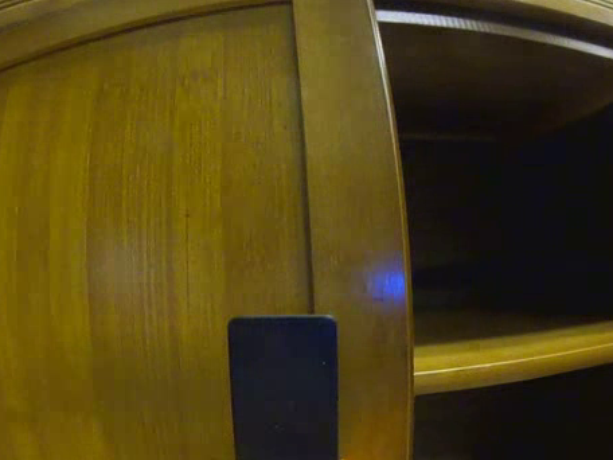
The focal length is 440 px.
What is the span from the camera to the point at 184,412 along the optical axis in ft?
0.541

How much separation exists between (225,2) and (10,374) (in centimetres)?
23.9

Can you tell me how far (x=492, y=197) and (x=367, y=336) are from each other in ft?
1.632

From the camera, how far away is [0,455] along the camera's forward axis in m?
0.165

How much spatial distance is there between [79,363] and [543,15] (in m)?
0.347

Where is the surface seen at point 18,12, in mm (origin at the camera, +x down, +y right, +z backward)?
(-160, -175, -191)

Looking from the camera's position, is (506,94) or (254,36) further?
(506,94)

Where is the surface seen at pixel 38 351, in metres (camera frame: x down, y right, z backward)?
(0.065, -0.131, -0.172)

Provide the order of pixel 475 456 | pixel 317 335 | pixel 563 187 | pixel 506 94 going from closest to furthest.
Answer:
pixel 317 335 < pixel 506 94 < pixel 563 187 < pixel 475 456

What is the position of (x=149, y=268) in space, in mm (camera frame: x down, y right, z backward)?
(18, -67, -174)

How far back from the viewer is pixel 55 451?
0.540 feet

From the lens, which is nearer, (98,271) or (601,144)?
(98,271)

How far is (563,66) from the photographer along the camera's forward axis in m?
0.251

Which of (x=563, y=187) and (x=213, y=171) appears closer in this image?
(x=213, y=171)

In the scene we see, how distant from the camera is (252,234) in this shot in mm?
172

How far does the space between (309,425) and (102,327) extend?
0.353 feet

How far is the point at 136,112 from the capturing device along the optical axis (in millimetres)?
183

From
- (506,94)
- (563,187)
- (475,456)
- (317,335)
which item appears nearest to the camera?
(317,335)

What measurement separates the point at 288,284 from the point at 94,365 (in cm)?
10.0

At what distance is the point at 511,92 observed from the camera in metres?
0.322

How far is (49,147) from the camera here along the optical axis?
185 mm

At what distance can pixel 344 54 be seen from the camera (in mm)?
172

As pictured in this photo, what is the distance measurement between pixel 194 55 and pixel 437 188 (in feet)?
1.486
